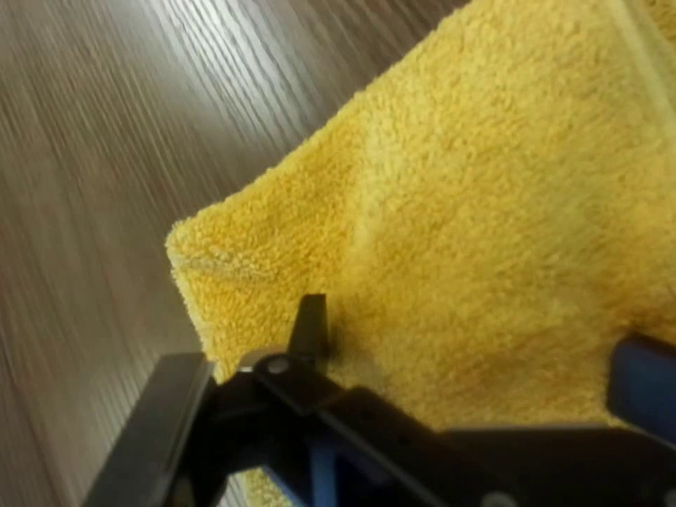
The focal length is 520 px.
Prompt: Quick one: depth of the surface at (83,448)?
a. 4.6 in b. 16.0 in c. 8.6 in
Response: c

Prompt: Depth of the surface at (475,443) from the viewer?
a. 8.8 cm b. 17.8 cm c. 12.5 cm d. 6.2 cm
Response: a

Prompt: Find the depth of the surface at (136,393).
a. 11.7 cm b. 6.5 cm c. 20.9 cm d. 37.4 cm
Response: c

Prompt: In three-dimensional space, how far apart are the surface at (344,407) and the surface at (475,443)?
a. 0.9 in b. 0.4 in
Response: a

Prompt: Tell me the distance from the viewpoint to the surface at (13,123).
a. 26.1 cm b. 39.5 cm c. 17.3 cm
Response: a

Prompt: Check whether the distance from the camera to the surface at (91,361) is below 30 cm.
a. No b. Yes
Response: b

